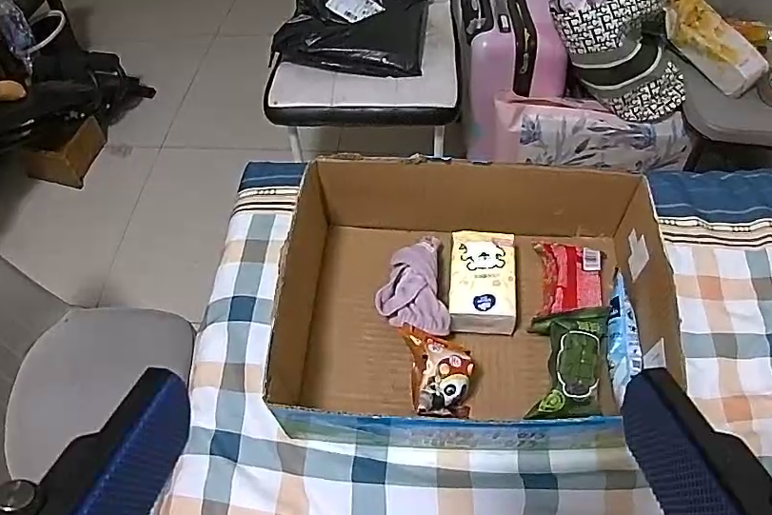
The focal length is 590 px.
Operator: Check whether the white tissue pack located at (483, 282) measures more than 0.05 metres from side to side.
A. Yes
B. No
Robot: A.
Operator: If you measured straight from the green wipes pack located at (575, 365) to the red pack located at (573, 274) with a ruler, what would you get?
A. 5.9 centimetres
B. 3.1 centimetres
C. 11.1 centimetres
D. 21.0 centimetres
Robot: C.
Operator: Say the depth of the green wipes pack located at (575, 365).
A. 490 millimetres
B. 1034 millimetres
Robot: A.
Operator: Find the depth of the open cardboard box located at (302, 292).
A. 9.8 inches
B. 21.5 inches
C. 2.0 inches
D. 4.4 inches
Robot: B.
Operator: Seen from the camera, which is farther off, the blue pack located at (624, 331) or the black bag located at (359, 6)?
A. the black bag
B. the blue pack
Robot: A.
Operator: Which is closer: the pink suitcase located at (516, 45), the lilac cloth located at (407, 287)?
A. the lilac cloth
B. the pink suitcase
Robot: A.
